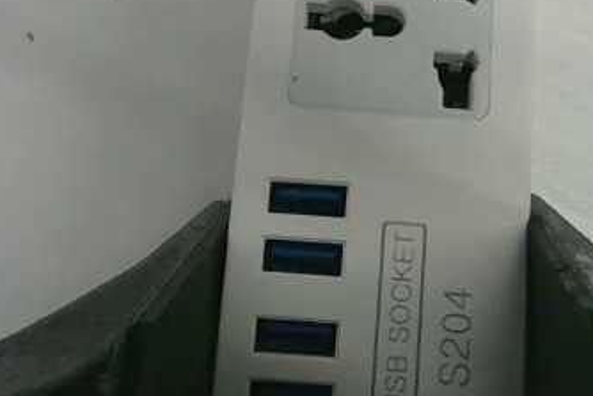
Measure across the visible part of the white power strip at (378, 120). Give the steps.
Physical size ≈ 4.8 cm
Opposite edges: (244, 108), (529, 134)
Size in pixels = sqrt((529 - 244)^2 + (134 - 108)^2) = 286 px
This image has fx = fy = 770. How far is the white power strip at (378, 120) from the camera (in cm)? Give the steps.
Distance from the camera = focal length * physical size / size in pixels = 770 * 4.8 / 286 = 12.9 cm
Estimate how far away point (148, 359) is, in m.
0.086
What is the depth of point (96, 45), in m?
0.168
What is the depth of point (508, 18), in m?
0.134
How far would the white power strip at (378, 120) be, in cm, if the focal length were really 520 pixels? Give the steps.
Distance from the camera = focal length * physical size / size in pixels = 520 * 4.8 / 286 = 8.7 cm
